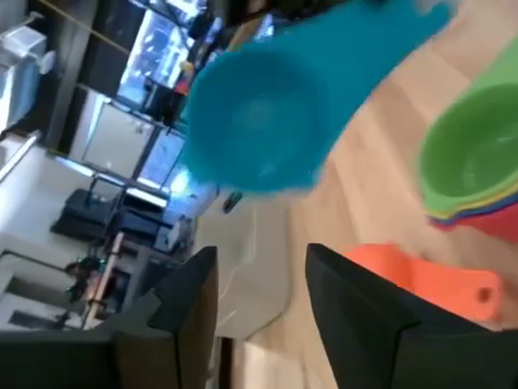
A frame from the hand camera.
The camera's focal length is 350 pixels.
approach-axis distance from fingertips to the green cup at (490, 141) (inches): 4
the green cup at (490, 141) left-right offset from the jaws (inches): 6 right
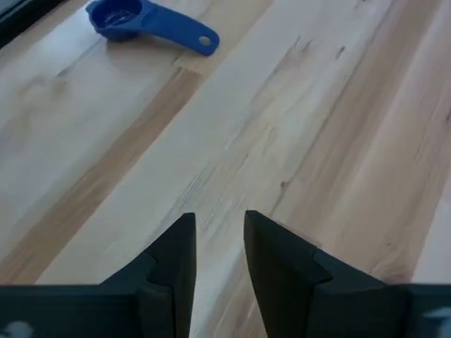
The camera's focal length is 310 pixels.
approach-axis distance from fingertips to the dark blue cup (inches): 8
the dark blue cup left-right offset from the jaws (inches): 2 left
